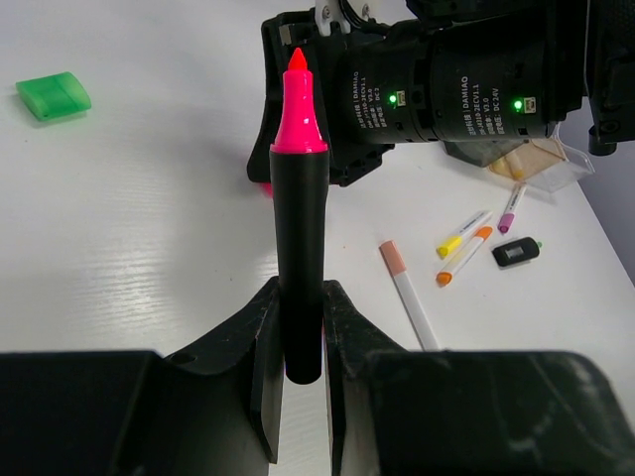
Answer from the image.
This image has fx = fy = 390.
the spot at <555, 273> depth estimate (meters): 0.502
the spot at <345, 144> z distance from camera (meters): 0.223
the spot at <268, 269> distance to camera (meters): 0.276
nearest to cam (the spot at <81, 196>|the spot at <448, 88>): spot at <448, 88>
est. distance the spot at <382, 268> to the spot at <345, 144> (meters): 0.144
dist the spot at <448, 88> to the spot at <555, 273> (meters): 0.425
